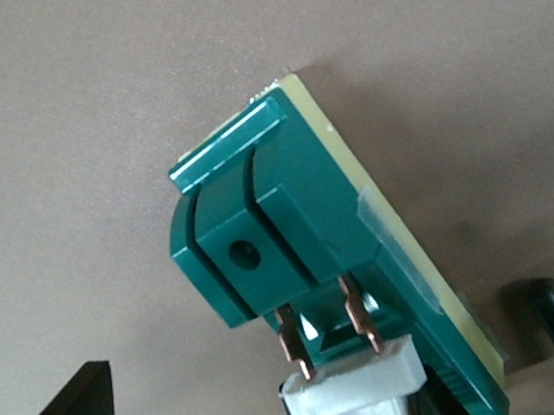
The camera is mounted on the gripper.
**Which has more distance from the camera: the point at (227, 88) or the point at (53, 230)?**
the point at (53, 230)

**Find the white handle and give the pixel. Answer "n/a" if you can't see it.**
(374, 404)

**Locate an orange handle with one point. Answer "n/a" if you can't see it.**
n/a

